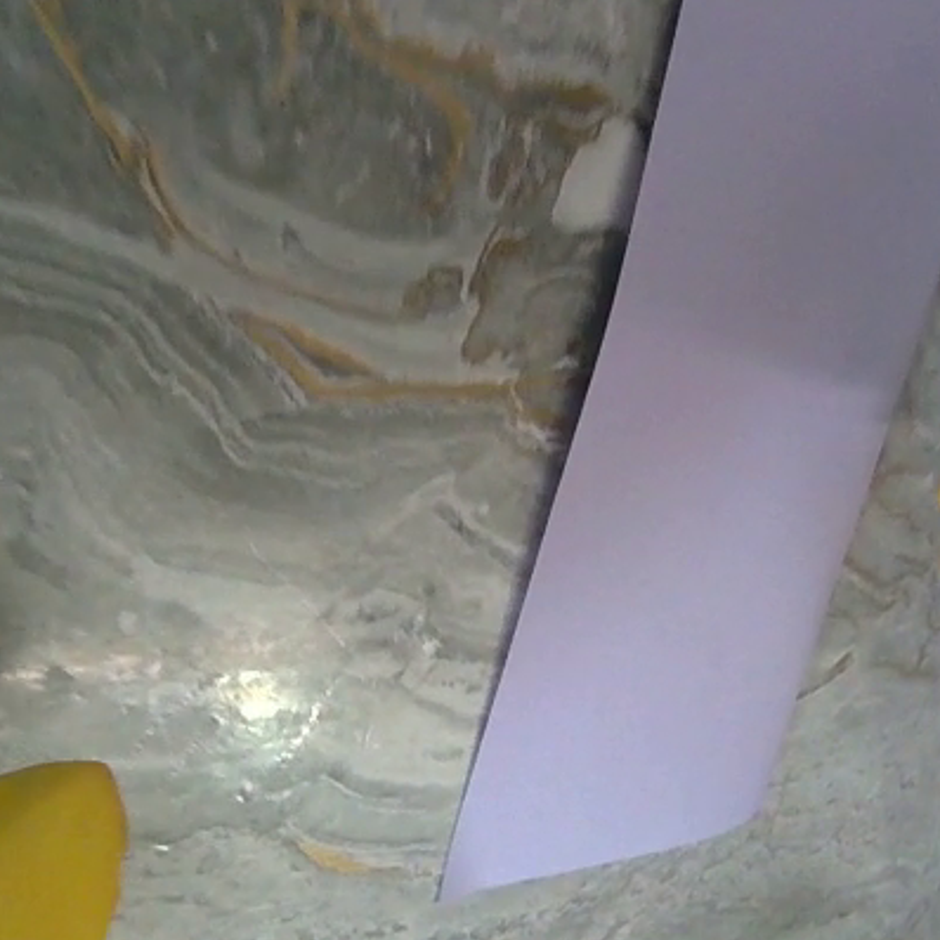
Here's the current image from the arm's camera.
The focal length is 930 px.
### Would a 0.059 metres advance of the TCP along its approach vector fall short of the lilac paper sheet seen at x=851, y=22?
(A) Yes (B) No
(A) Yes

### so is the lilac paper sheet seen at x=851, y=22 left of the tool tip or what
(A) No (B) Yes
(A) No

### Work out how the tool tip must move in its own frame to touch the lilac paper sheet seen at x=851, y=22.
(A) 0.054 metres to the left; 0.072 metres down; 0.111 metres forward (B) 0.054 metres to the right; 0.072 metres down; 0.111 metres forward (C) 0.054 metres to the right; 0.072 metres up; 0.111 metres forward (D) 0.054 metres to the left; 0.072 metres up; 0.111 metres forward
(C) 0.054 metres to the right; 0.072 metres up; 0.111 metres forward

